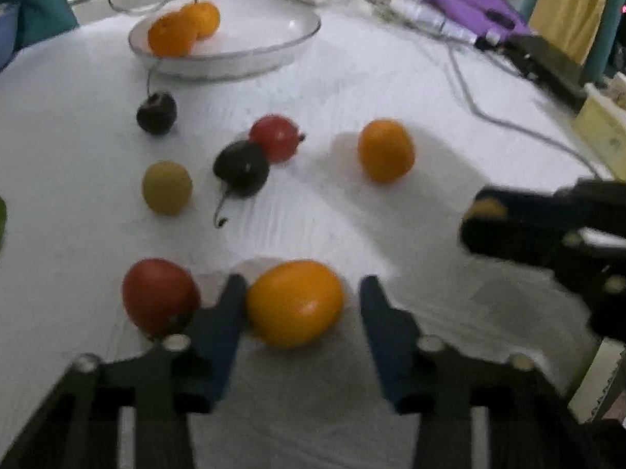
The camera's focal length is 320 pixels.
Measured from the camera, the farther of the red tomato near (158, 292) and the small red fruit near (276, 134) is the small red fruit.
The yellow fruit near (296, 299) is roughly 34 millimeters across.
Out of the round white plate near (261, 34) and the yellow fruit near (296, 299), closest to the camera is the yellow fruit.
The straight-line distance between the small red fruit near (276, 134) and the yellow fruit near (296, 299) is 95 millimeters.
